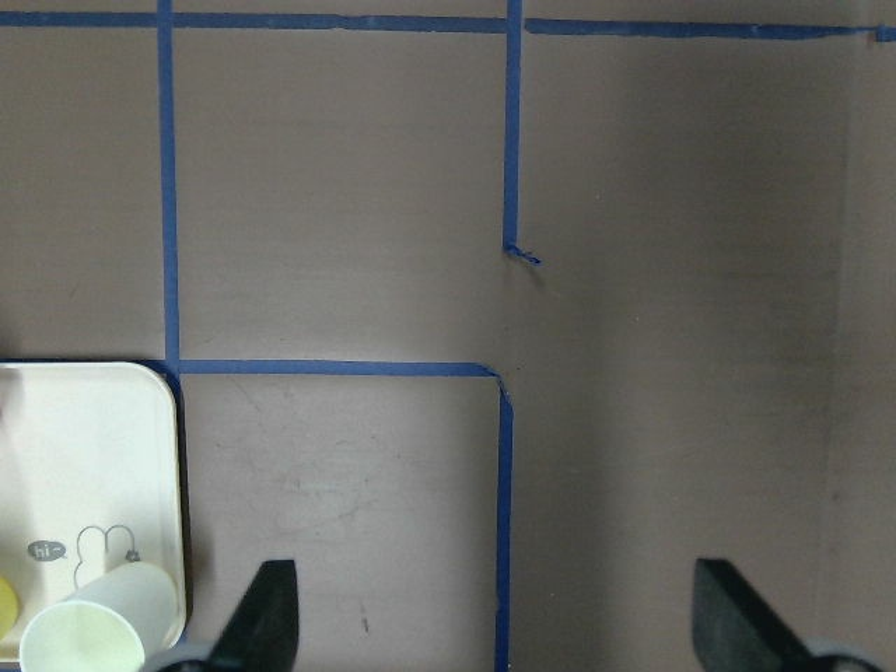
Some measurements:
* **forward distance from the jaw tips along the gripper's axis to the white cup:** 280 mm.
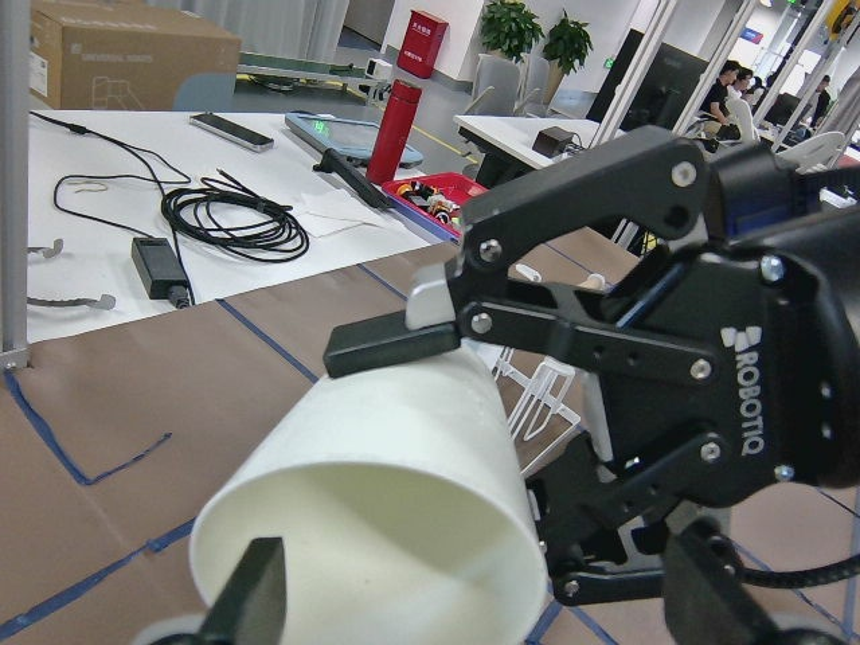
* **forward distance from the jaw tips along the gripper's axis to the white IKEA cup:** 26 mm.
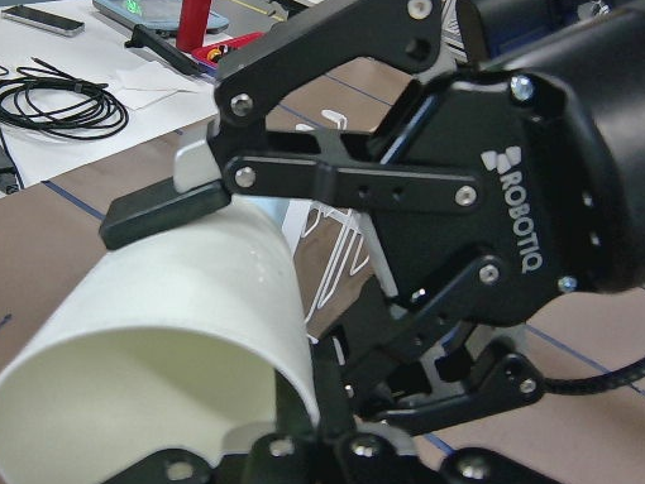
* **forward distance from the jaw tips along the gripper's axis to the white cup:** 27 mm.
